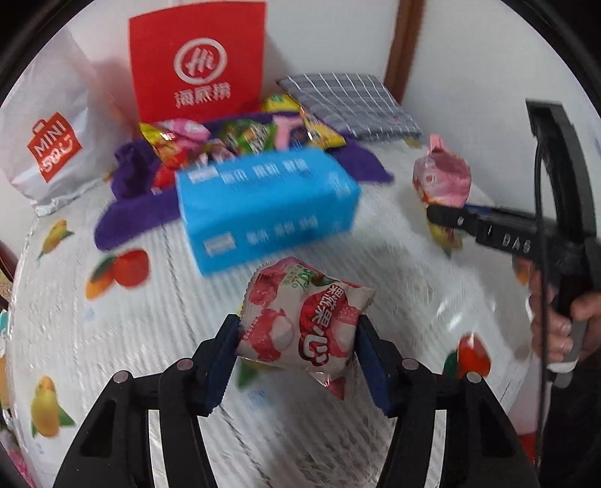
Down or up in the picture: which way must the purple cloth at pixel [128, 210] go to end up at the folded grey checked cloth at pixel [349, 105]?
up
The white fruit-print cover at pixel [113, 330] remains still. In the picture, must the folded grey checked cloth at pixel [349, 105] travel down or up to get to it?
down
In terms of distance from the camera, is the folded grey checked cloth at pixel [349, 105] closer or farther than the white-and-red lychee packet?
farther
